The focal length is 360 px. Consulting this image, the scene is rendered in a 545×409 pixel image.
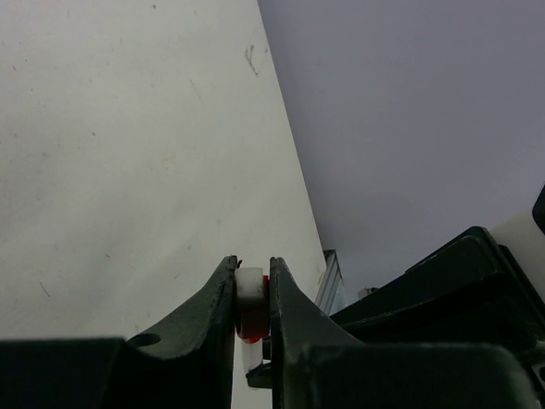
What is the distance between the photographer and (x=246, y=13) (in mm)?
540

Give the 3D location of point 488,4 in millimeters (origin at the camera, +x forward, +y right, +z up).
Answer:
(523, 323, 299)

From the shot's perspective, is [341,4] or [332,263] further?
[332,263]

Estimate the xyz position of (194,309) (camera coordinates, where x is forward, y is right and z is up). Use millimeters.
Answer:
(92, -20, -27)

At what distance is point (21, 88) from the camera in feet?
0.753

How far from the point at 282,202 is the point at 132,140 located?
319 millimetres

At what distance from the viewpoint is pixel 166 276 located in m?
0.332

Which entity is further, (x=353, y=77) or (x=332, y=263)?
(x=332, y=263)

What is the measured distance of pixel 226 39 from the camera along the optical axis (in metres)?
0.478

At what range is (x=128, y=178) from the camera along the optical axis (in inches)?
11.91

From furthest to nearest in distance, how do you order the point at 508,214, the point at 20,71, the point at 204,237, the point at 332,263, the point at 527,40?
the point at 332,263 > the point at 508,214 > the point at 527,40 > the point at 204,237 > the point at 20,71

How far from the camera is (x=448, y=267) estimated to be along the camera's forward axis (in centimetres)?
16.6

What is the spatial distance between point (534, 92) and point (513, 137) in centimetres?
7.7

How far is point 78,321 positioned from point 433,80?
0.604m

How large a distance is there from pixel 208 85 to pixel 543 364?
0.395 meters

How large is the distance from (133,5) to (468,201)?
628 mm

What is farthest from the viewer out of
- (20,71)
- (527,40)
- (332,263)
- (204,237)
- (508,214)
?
(332,263)

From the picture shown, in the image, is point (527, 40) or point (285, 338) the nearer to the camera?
point (285, 338)

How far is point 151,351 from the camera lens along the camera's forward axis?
64 millimetres

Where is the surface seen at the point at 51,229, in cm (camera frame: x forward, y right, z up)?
(23.8, -14.5, -1.6)

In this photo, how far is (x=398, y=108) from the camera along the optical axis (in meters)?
0.634

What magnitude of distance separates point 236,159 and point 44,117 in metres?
0.254

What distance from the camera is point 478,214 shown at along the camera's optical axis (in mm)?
674
